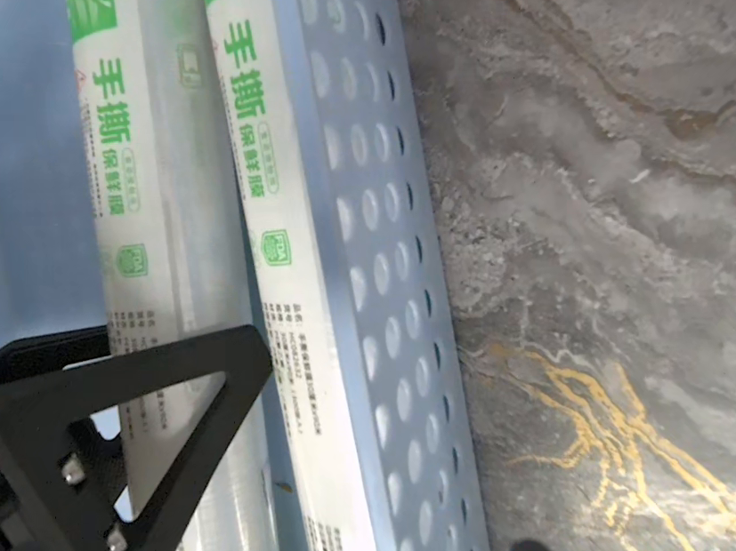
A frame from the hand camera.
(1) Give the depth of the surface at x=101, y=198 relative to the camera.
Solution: 6.8 in
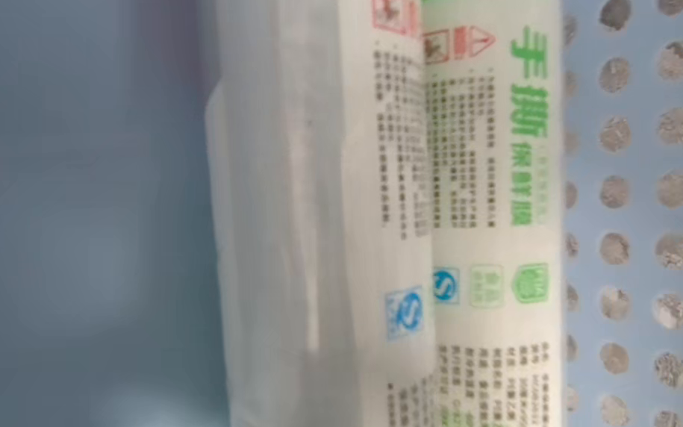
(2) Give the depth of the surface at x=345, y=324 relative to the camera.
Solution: 3.5 in
